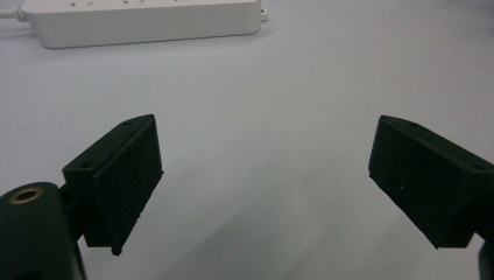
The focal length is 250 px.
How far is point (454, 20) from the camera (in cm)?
29.1
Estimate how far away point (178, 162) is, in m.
0.153
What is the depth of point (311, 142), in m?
0.165
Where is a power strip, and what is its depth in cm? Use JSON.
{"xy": [145, 20], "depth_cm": 22.1}
